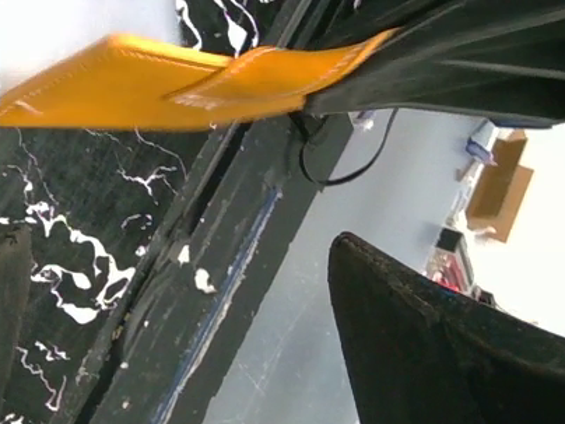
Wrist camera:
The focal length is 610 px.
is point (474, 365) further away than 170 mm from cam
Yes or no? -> No.
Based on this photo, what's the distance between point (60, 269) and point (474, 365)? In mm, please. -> 242 mm or so.
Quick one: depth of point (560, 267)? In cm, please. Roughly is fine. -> 239 cm, roughly.
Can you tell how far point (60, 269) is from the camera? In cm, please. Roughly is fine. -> It's roughly 28 cm from the lens.
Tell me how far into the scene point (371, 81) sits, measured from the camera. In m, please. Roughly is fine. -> 0.17 m from the camera.
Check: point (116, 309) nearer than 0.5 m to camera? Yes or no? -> Yes.
